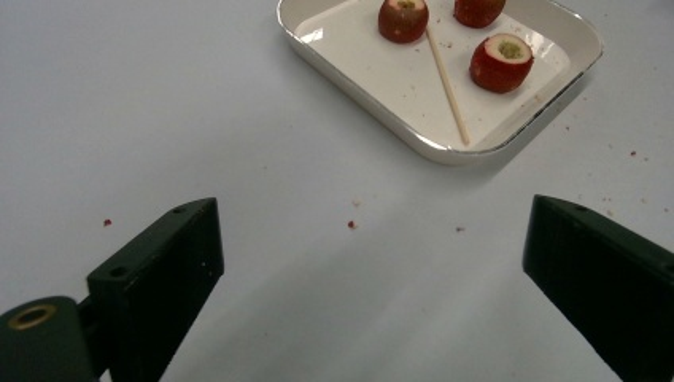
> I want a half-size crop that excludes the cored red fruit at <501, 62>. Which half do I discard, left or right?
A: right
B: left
A
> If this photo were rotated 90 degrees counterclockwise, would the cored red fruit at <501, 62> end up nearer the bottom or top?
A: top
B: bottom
A
